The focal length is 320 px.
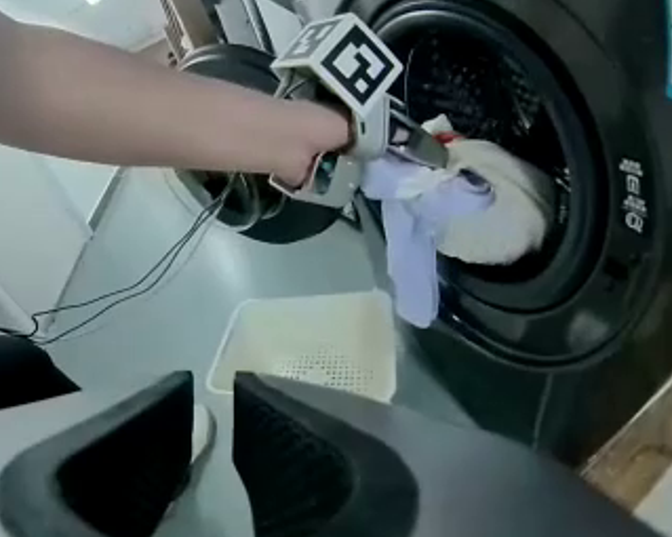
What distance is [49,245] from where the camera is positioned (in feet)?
3.863

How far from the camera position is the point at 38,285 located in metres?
1.016

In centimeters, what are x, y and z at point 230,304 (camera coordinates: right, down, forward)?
(-34.0, 12.5, 100.4)

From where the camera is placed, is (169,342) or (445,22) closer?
(445,22)

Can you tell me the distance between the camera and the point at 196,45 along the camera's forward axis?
1363mm

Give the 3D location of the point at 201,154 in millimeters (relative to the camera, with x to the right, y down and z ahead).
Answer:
(-103, -90, 221)

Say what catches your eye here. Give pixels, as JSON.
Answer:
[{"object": "washing machine", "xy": [639, 68]}]

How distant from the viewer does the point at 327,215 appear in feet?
2.257

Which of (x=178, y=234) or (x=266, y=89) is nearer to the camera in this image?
(x=266, y=89)

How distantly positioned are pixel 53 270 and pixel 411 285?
1674mm

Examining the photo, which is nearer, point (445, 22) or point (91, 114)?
point (91, 114)

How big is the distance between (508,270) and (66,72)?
50.4 centimetres

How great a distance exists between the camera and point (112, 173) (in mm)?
2422

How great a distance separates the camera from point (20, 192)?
1.018m

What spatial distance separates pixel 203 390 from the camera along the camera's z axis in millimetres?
758

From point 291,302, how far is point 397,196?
1.586ft

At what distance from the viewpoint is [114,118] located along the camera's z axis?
0.163 m

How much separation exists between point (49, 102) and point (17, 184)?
5.508 feet
